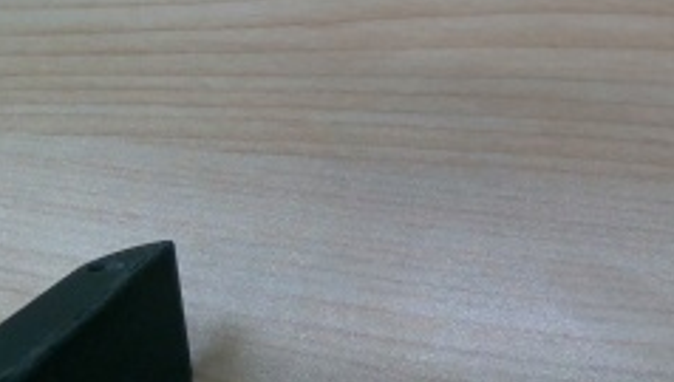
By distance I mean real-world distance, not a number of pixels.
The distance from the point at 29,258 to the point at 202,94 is 1.7 inches.
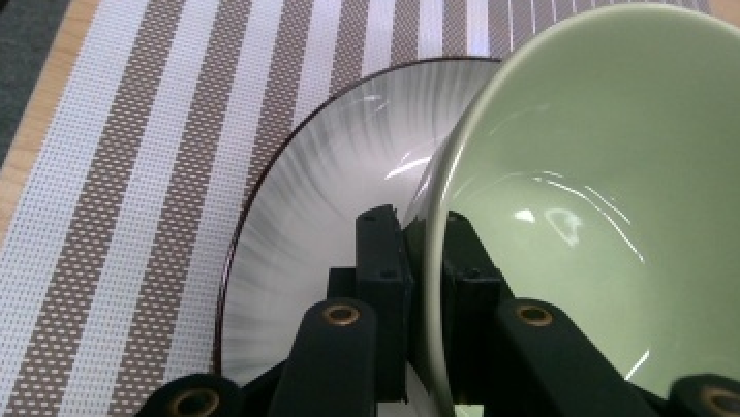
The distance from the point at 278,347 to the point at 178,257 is 1.7 inches.
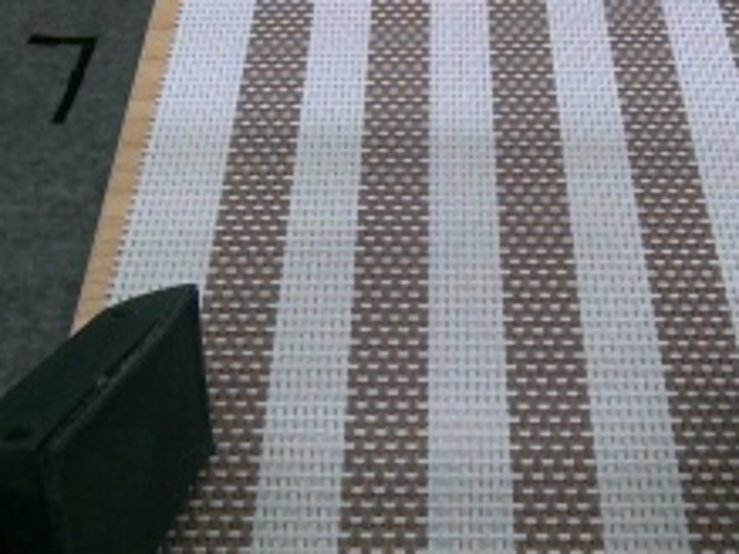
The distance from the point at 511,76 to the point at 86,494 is 3.9 inches.
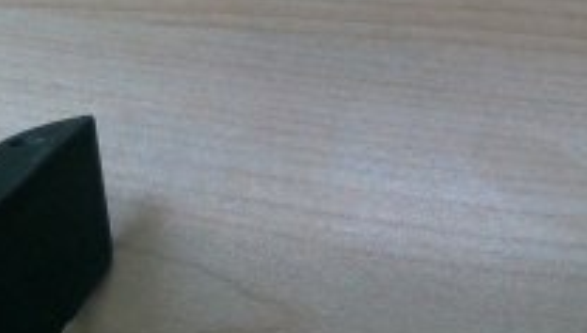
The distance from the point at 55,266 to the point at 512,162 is 2.8 inches.
